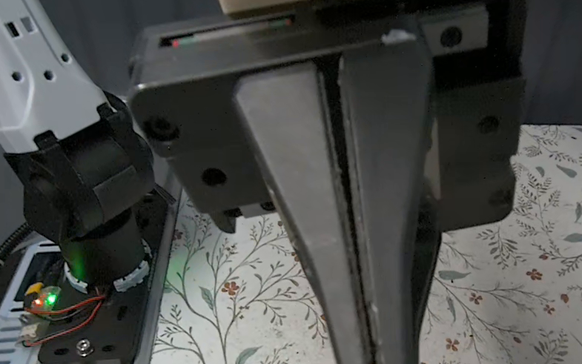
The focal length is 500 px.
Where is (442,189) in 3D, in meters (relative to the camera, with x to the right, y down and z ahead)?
(0.047, 0.002, 0.151)

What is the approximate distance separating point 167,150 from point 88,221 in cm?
30.9

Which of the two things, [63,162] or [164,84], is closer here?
[164,84]

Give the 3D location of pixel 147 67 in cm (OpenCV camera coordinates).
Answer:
(-3.2, -2.4, 13.5)

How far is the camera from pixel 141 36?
14.7cm

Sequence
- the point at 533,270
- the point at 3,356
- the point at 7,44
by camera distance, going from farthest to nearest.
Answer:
the point at 533,270
the point at 3,356
the point at 7,44

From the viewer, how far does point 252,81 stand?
12.3cm

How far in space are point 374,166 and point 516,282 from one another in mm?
443

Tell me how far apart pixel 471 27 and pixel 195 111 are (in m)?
0.073

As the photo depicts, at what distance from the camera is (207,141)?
0.141m

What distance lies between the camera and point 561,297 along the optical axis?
1.513ft

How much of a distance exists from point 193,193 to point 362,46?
2.64 inches

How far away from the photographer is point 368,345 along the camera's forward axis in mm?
96

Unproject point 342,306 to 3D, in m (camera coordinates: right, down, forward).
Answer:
(0.010, 0.023, 0.098)

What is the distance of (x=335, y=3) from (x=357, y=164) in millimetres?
47

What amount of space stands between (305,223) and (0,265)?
49.7cm

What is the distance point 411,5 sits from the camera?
0.133 meters

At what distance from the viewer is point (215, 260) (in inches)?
20.62

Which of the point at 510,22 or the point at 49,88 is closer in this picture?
the point at 510,22

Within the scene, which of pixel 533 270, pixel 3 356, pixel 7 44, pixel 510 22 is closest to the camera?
pixel 510 22

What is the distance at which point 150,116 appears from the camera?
0.134 m

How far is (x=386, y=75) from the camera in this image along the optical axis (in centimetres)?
11.5

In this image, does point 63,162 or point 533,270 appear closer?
point 63,162
